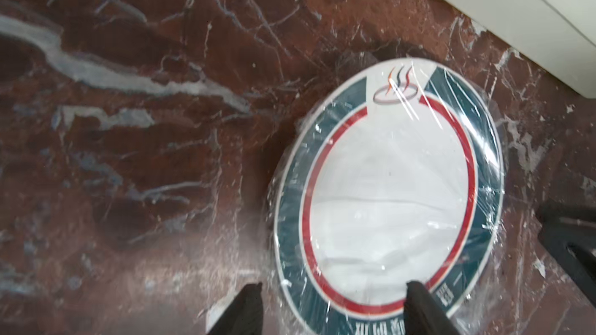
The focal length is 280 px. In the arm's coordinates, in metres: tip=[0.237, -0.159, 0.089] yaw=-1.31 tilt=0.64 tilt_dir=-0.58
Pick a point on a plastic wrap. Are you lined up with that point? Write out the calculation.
Plastic wrap: pixel (386, 188)
Going straight down, the gripper lands at: (278, 235)
Error right in the picture: about 0.079 m
Error up in the picture: about 0.011 m
Picture right, in the arm's axes = (cos(yaw), sin(yaw)) = (cos(-1.31), sin(-1.31)) = (0.258, -0.966)
Picture up, in the arm's axes = (-sin(yaw), cos(yaw)) = (0.966, 0.258)
Move = error right * picture right + error up * picture up = 0.079 * (0.258, -0.966) + 0.011 * (0.966, 0.258) = (0.031, -0.073) m
Goal = tip + move = (0.237, -0.159) + (0.031, -0.073) = (0.268, -0.232) m
Length of the move = sqrt(0.031^2 + (-0.073)^2) = 0.079 m
Lined up (within 0.02 m)? 0.079 >= 0.02, so no
